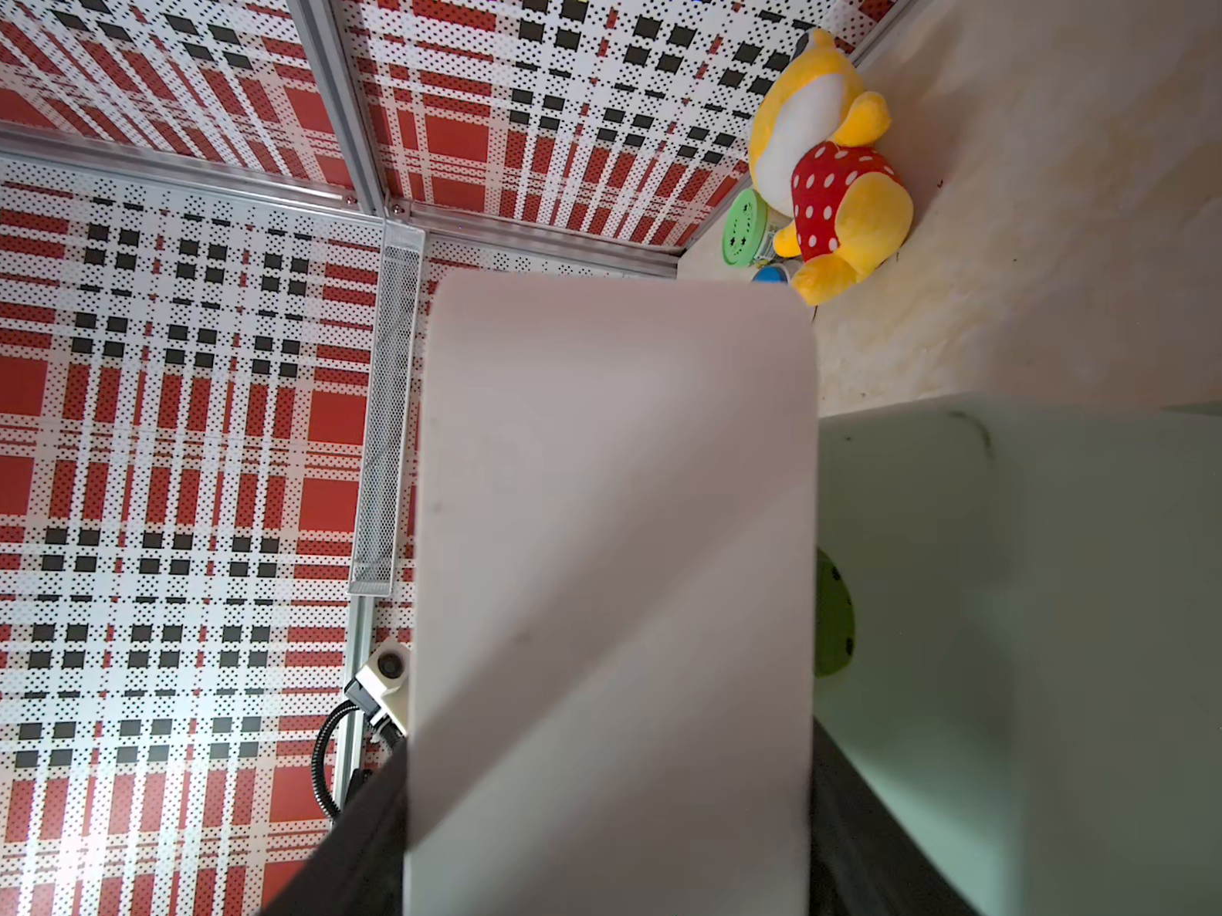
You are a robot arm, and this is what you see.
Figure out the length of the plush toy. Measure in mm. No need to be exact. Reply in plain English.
Maybe 164 mm.
